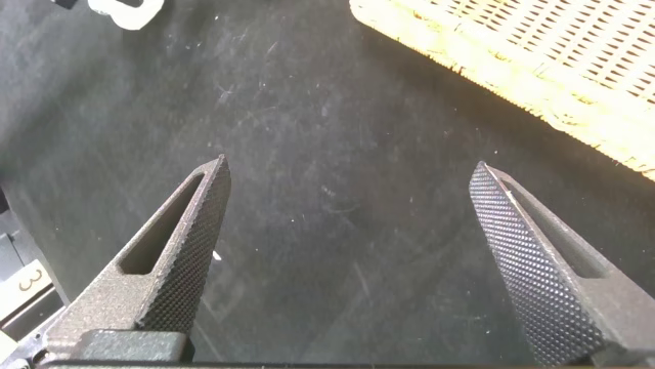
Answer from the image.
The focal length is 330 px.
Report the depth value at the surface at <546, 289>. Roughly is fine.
roughly 85 mm
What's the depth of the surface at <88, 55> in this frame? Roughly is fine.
roughly 462 mm
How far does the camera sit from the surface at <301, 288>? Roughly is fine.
roughly 296 mm
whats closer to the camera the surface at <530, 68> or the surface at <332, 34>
the surface at <530, 68>
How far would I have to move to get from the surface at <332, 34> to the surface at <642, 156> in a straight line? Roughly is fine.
roughly 257 mm
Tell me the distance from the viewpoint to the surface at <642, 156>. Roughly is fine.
roughly 199 mm
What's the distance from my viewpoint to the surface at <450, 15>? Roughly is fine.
roughly 207 mm
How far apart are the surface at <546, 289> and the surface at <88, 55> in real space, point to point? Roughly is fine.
roughly 582 mm
